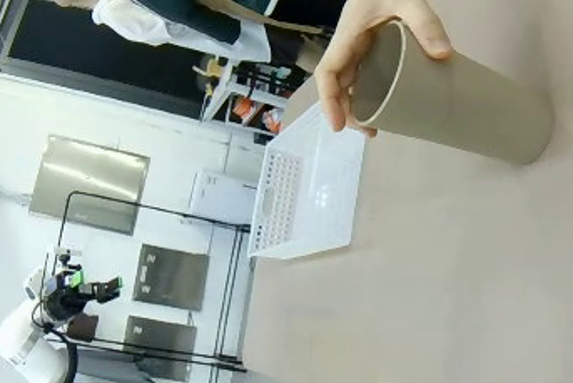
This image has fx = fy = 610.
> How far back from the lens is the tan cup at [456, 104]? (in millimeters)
about 447 millimeters
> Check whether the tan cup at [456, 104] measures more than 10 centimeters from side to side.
no
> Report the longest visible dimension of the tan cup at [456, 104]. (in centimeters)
about 17.0 centimeters
